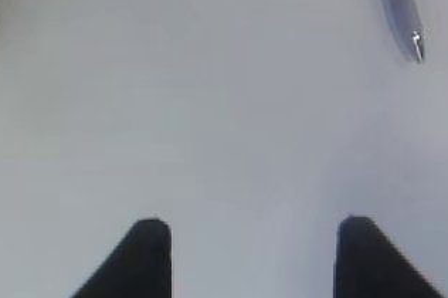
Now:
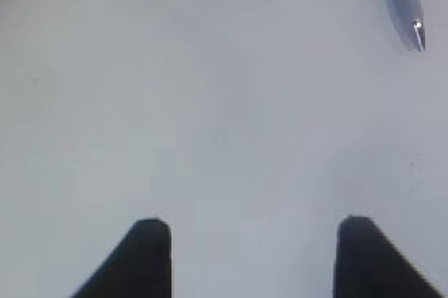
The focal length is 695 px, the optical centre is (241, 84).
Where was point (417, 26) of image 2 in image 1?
[416, 38]
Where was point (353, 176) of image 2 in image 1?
[353, 187]
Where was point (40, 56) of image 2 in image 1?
[41, 67]
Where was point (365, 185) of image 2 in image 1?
[364, 196]
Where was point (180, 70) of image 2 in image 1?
[180, 81]
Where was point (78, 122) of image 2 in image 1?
[78, 134]
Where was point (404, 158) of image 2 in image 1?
[403, 169]
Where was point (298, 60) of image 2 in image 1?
[297, 71]
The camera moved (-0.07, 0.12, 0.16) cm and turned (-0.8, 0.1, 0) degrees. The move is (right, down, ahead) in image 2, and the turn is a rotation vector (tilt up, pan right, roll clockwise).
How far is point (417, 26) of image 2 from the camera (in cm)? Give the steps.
In image 1: (416, 38)
Lens distortion: small
With the camera's turn undone = (416, 38) rotated by (0.8, -0.1, 0) degrees = (415, 28)
Parallax in x = 415 - 417 = -2 px, too small to triangulate
Depth ~ 33.9 cm
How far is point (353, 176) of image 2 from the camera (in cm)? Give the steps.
In image 1: (353, 187)
Lens distortion: small
With the camera's turn undone = (353, 187) rotated by (0.8, -0.1, 0) degrees = (352, 177)
Parallax in x = 352 - 353 = -1 px, too small to triangulate
Depth ~ 34.8 cm
